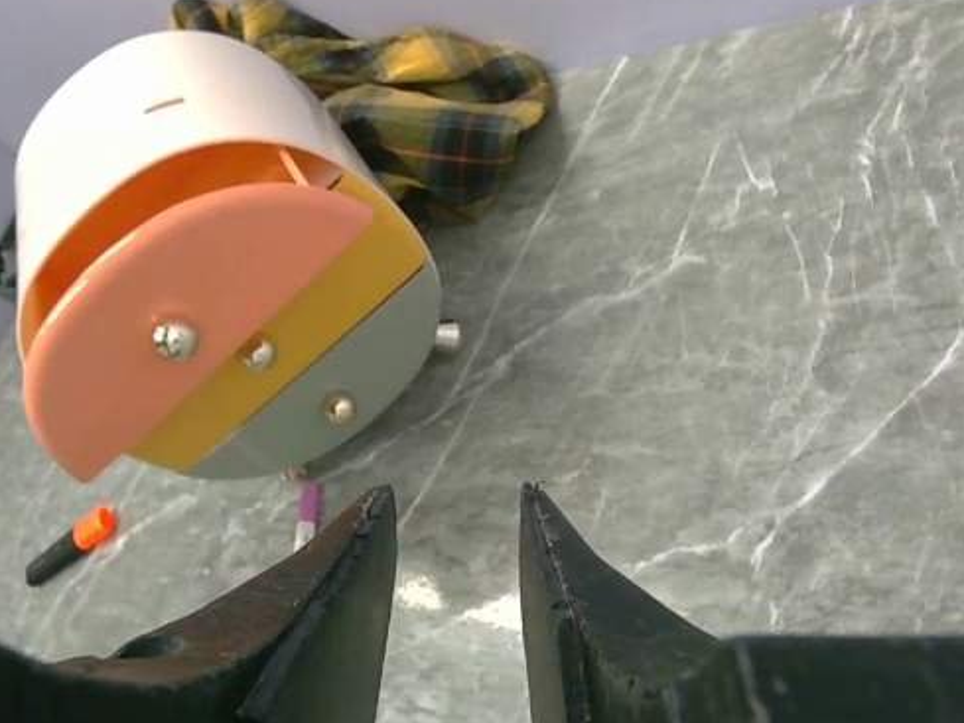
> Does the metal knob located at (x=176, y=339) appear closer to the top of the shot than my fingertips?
Yep
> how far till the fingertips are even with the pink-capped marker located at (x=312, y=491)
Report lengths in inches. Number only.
9.4
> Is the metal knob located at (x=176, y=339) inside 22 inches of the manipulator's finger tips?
Yep
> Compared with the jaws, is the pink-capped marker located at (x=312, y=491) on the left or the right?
left
